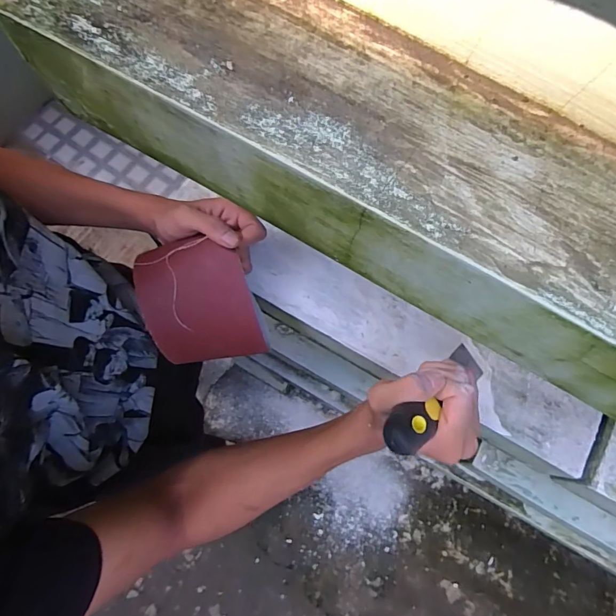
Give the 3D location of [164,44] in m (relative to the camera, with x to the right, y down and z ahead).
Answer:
(-0.071, -0.130, 0.209)

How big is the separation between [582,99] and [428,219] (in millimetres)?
91

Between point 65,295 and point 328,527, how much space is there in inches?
51.24

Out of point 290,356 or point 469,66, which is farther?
point 290,356

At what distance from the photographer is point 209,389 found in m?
1.537

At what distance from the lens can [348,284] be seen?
47.7cm

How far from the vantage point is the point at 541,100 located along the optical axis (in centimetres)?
20.6

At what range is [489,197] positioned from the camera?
19.6cm

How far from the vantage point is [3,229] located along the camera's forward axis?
0.332m

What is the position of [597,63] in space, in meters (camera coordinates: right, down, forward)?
(0.123, -0.104, 0.180)

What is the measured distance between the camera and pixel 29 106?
1.758 m

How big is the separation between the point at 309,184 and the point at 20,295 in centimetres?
29.5

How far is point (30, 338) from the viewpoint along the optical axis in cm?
36.9

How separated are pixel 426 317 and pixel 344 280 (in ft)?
0.327

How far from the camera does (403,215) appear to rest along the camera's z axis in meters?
0.192

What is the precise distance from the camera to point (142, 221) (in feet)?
1.411

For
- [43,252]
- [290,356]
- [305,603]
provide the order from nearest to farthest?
[43,252]
[290,356]
[305,603]

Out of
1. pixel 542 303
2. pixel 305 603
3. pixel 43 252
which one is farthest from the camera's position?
pixel 305 603

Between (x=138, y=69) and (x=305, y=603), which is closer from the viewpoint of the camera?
(x=138, y=69)

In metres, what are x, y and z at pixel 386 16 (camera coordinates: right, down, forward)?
(0.039, -0.146, 0.212)

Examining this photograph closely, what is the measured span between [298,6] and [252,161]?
3.43 inches

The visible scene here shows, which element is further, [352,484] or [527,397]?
[352,484]

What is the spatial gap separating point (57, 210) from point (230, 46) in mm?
328
